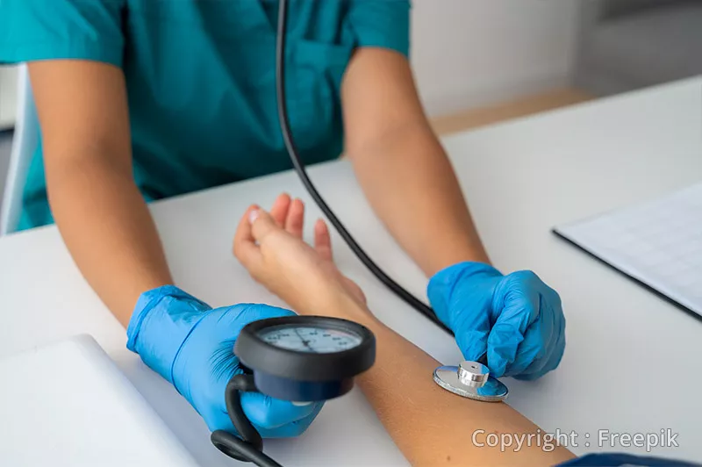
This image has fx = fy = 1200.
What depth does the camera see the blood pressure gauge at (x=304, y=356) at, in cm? 58.9 centimeters
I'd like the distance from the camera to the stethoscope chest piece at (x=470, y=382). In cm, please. 71.9 centimeters
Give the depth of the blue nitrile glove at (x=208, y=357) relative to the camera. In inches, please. 27.8 inches
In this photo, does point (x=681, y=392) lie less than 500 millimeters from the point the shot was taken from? nope
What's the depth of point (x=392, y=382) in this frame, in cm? 74.3 centimeters
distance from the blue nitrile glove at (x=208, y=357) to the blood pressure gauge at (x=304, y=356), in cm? 13.3 centimeters
